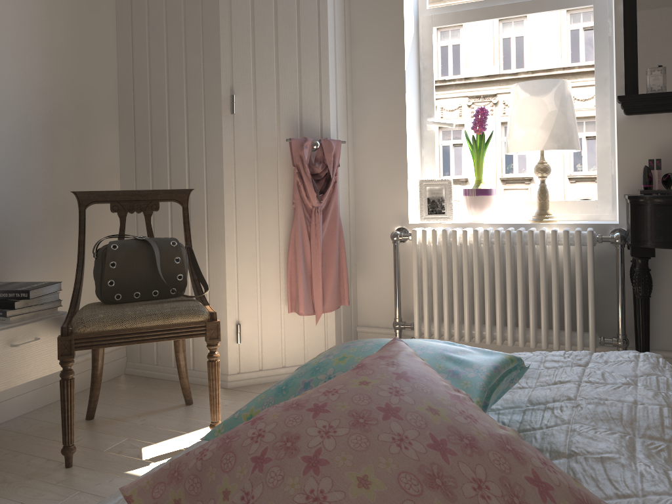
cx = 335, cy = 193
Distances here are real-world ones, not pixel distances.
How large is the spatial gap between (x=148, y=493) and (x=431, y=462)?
30cm

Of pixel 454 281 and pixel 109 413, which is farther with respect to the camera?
pixel 454 281

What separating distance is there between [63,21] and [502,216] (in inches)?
89.6

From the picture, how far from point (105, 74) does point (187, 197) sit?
0.81 m

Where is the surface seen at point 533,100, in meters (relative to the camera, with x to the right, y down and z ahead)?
(0.89, -0.42, 2.61)

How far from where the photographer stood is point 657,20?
2.44 m

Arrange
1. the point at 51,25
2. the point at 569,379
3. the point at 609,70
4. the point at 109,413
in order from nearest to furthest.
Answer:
the point at 569,379
the point at 109,413
the point at 51,25
the point at 609,70

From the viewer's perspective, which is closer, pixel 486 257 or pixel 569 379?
pixel 569 379

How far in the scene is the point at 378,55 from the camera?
2.96 meters

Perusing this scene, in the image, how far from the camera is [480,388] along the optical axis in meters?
0.76

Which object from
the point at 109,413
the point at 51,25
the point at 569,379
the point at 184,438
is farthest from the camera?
the point at 51,25

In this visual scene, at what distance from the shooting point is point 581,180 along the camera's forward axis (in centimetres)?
282

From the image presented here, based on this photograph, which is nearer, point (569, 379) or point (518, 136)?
point (569, 379)

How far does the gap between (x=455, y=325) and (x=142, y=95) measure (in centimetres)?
183

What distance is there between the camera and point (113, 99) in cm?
281

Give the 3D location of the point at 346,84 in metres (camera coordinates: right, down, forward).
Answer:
(0.05, -0.56, 2.97)

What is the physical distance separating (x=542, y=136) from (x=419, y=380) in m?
2.19

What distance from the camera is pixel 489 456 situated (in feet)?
1.67

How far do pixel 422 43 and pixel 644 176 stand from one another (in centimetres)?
131

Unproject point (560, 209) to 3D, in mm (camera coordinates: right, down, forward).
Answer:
(1102, 75, 2846)

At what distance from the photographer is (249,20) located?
8.63ft

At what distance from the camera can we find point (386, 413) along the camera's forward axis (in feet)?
1.76

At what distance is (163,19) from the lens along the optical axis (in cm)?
271
